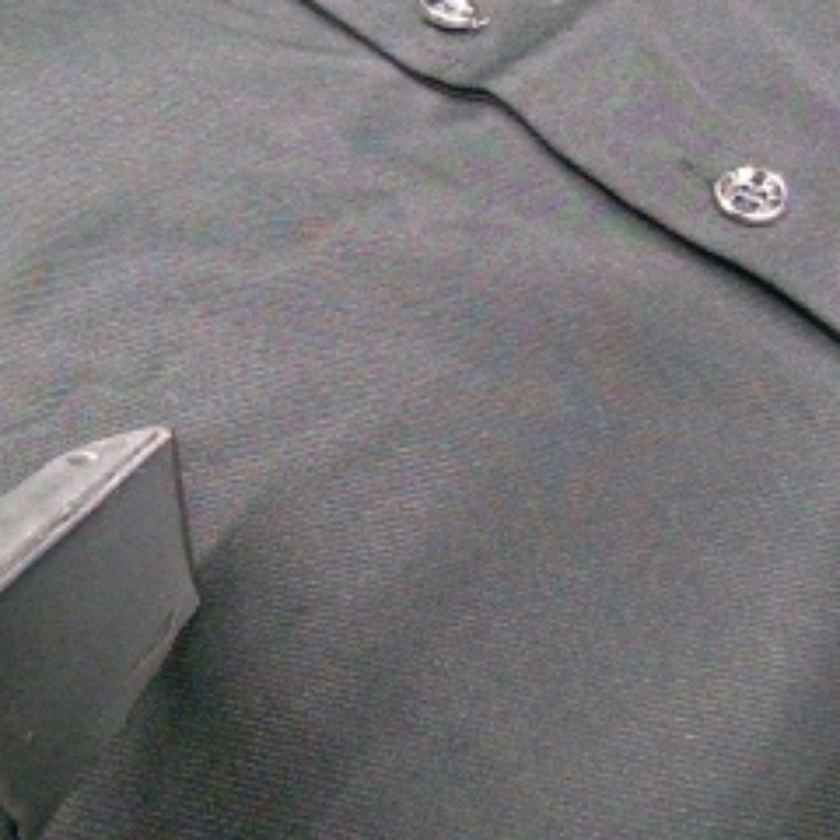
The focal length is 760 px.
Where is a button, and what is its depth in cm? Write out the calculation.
Pixel: (754, 194)
Edge pixels: (715, 196), (785, 196)
Apparent size = 785 - 715 = 70 px
Actual size: about 1.1 cm
Distance from the camera = focal length * actual size / apparent size = 760 * 1.1 / 70 = 11.9 cm
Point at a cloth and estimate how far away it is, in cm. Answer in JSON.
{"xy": [449, 390], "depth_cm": 10.6}
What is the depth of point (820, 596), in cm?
9.4
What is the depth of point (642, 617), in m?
0.09
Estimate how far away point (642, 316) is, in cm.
11.1
